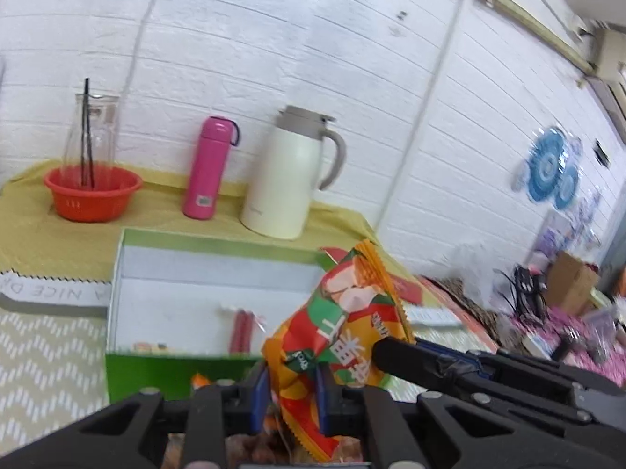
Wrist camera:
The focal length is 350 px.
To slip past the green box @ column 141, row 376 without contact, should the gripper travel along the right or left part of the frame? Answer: right
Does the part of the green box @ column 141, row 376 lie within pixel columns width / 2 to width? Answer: no
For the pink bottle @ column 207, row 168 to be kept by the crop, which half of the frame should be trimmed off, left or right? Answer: right
